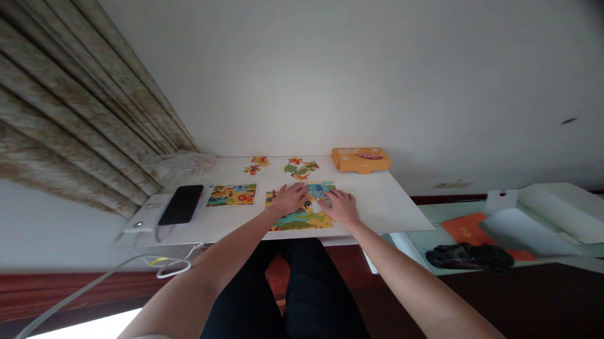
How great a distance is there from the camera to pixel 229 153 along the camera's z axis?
2.298 ft

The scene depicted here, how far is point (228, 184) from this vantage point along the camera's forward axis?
563mm

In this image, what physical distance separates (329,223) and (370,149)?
0.477m

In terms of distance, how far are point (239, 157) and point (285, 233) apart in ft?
1.548

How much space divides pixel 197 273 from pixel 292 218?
26.3 centimetres

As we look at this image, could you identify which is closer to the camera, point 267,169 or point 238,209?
point 238,209

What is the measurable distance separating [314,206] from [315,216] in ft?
0.142

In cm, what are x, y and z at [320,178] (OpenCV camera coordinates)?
(8.7, 4.6, 59.5)

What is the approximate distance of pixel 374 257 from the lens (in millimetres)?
316

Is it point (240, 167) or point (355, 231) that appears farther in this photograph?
point (240, 167)

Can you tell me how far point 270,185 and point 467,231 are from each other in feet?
2.858

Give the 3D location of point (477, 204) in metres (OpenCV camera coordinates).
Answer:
(1.078, 0.277, 0.890)

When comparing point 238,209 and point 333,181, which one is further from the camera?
point 333,181

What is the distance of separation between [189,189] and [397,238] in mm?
920

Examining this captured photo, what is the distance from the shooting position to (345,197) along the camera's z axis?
484 mm

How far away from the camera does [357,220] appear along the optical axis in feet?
1.342

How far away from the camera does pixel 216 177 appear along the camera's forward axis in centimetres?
58.5

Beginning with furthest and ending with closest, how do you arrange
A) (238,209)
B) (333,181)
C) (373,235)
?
(333,181), (238,209), (373,235)

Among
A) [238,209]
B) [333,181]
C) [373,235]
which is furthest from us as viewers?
[333,181]

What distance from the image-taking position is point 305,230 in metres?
0.429

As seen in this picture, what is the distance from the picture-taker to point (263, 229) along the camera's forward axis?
1.165 feet

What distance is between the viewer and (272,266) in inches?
36.66

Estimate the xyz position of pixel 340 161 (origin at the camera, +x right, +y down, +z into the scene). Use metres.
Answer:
(0.171, -0.050, 0.614)
